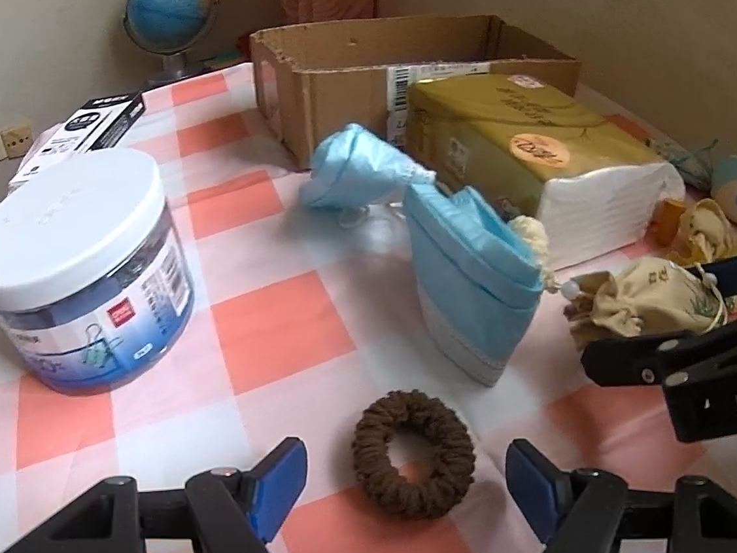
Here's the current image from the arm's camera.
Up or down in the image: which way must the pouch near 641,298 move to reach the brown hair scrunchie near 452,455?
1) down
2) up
1

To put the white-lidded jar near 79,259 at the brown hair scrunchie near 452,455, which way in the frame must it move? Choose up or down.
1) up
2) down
2

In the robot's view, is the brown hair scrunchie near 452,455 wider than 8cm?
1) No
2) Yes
1

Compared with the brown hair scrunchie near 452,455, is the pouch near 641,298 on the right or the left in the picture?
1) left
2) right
2

